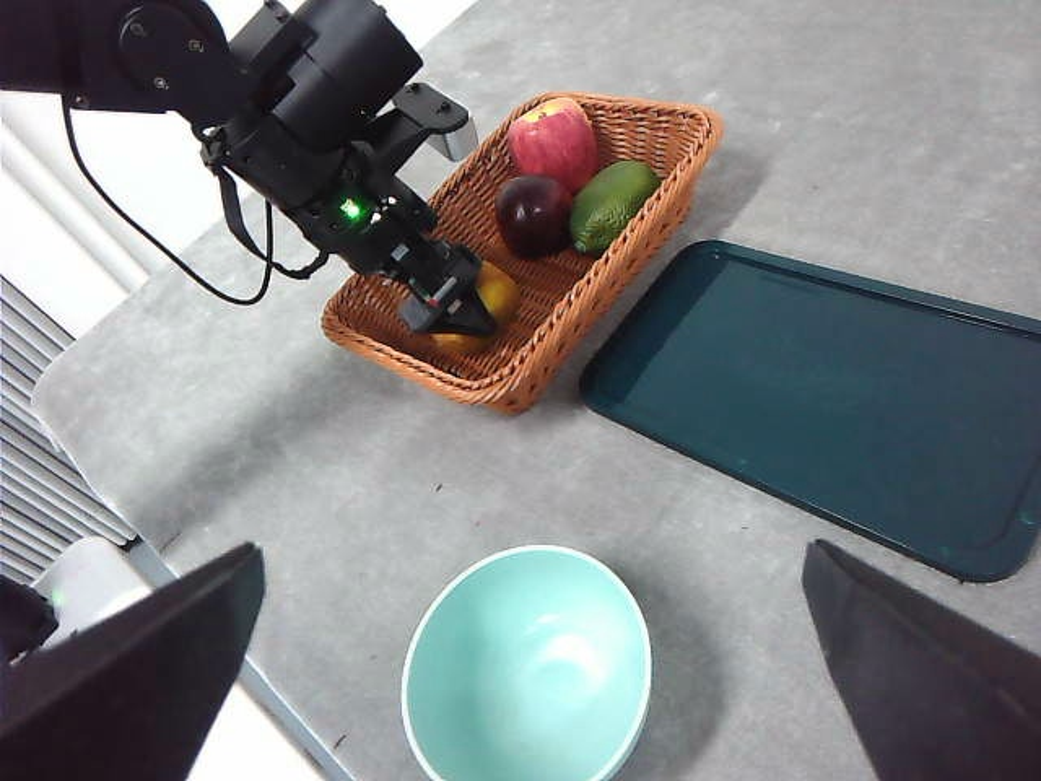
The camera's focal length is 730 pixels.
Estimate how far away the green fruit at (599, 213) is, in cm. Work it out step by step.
Actual size ≈ 7.4 cm
Opposite edges: (574, 242), (643, 164)
Apparent size = √((643 - 574)² + (242 - 164)²) = 104 px
Depth = focal length · actual size / apparent size = 730 · 7.4 / 104 = 51.9 cm
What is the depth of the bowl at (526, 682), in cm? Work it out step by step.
Actual size ≈ 11.7 cm
Opposite edges: (405, 663), (649, 663)
Apparent size = 649 - 405 = 244 px
Depth = focal length · actual size / apparent size = 730 · 11.7 / 244 = 35.0 cm
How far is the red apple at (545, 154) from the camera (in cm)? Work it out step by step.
Actual size ≈ 6.5 cm
Opposite edges: (517, 170), (591, 129)
Apparent size = √((591 - 517)² + (170 - 129)²) = 85 px
Depth = focal length · actual size / apparent size = 730 · 6.5 / 85 = 55.8 cm
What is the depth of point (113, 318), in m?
0.750
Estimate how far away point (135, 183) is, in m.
1.362
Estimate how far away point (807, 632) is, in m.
0.359
